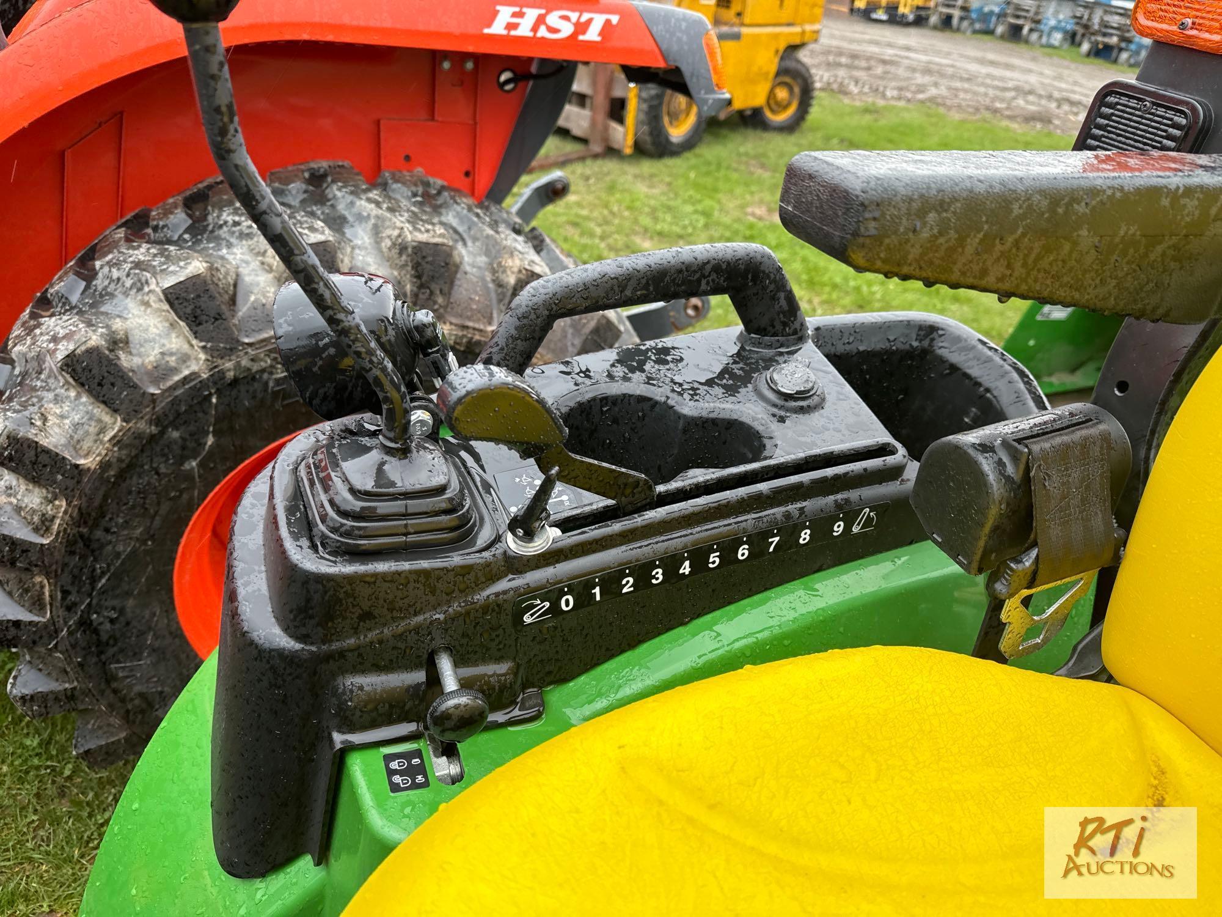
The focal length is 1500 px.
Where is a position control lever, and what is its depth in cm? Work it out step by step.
Position in the image: (530, 435)
Edges: (447, 379), (640, 506)
Span in the image = √((640 − 447)² + (506 − 379)²) = 231 px
Actual span ≈ 12.6 cm
Distance from the camera = focal length × actual span / span in the image = 1500 × 12.6 / 231 = 81.8 cm
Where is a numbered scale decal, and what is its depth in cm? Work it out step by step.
Position in the image: (689, 565)
Edges: (513, 612), (883, 510)
Span in the image = √((883 − 513)² + (612 − 510)²) = 384 px
Actual span ≈ 24.6 cm
Distance from the camera = focal length × actual span / span in the image = 1500 × 24.6 / 384 = 96.1 cm
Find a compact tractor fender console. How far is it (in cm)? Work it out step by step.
Position in the image: (555, 519)
Edges: (219, 697), (952, 324)
Span in the image = √((952 − 219)² + (697 − 324)²) = 822 px
Actual span ≈ 51.2 cm
Distance from the camera = focal length × actual span / span in the image = 1500 × 51.2 / 822 = 93.4 cm
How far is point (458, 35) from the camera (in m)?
1.395
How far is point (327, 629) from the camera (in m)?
0.864
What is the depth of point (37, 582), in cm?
128.7
